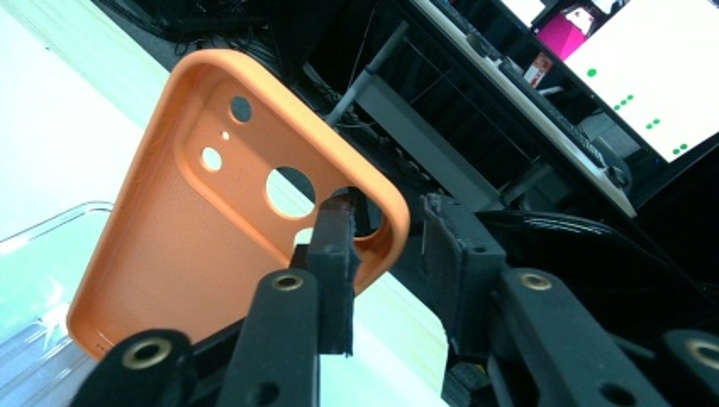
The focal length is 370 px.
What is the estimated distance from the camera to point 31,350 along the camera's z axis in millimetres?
154

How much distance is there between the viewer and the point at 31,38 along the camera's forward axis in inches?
10.02

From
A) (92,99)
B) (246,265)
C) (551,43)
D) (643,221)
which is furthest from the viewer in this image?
(551,43)

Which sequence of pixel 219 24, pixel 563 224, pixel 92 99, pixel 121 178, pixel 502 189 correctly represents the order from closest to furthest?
pixel 121 178 < pixel 92 99 < pixel 563 224 < pixel 219 24 < pixel 502 189

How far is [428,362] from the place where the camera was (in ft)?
1.058

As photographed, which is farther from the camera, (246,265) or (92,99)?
(92,99)

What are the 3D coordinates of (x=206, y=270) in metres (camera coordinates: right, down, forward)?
(-0.052, 0.023, 0.125)

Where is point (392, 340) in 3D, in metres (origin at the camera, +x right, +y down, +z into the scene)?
(0.029, 0.116, 0.311)

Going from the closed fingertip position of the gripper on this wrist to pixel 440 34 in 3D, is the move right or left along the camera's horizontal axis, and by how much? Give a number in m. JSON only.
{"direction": "right", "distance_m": 0.171}

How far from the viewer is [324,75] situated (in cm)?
184.9

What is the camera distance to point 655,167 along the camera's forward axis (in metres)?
1.157

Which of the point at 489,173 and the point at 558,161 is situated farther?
the point at 489,173

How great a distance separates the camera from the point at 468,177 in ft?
5.054

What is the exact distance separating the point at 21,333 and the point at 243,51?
1763mm

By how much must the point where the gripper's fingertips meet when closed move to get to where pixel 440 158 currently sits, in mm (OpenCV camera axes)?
(332, -191, 1436)

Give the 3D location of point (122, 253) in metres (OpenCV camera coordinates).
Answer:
(-0.082, 0.018, 0.127)

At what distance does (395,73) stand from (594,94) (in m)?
0.860

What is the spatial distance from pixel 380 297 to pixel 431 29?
68.6 centimetres

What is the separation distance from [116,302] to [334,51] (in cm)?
173.1

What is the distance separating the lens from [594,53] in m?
1.161

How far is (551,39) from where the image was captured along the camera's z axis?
3.973 feet

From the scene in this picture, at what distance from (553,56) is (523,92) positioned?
243 millimetres

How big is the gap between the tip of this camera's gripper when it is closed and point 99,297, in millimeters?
121

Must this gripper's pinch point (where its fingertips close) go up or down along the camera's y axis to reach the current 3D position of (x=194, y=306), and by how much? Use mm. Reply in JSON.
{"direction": "down", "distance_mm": 32}

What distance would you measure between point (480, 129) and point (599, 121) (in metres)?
0.493

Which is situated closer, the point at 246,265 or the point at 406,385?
the point at 246,265

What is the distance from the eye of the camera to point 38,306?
16.6 cm
